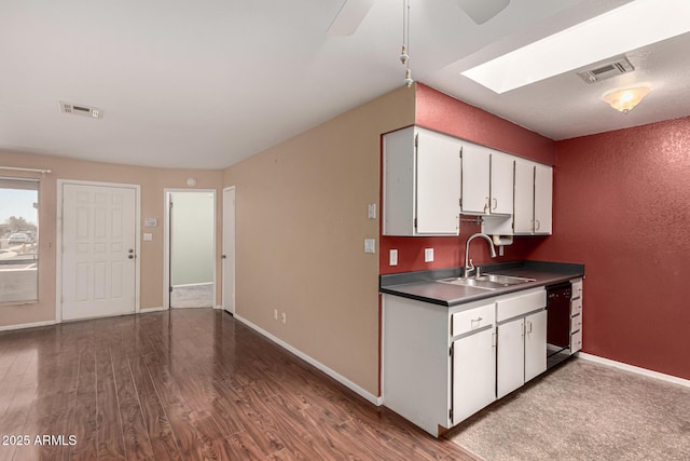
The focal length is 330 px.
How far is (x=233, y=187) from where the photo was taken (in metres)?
5.36

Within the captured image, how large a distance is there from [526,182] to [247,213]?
3.65 meters

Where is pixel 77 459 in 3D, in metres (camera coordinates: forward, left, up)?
(1.96, 1.60, -1.36)

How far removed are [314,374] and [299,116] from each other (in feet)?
7.99

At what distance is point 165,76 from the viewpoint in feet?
7.46

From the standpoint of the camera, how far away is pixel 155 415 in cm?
243

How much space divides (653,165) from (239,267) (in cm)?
511

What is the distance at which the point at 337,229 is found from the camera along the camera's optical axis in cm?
303

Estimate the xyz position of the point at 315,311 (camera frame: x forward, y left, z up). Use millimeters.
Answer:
(3312, 299, -815)

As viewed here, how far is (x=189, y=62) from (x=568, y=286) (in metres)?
3.86

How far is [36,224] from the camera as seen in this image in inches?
183

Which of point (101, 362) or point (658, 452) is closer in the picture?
point (658, 452)

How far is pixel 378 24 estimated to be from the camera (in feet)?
5.55

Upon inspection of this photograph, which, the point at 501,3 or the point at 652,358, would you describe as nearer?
the point at 501,3

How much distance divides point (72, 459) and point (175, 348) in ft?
6.15

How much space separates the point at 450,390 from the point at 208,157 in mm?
4306

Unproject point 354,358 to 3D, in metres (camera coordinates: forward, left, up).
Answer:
(2.82, -0.08, -1.10)

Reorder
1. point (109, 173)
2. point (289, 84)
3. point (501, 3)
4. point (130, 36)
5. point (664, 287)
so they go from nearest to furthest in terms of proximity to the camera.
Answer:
point (501, 3) → point (130, 36) → point (289, 84) → point (664, 287) → point (109, 173)

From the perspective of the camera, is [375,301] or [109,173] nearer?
[375,301]

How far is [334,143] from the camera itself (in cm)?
309

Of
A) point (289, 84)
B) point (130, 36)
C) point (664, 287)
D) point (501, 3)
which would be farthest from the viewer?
point (664, 287)

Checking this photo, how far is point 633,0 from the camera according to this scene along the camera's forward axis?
1.53 meters

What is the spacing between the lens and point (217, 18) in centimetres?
166
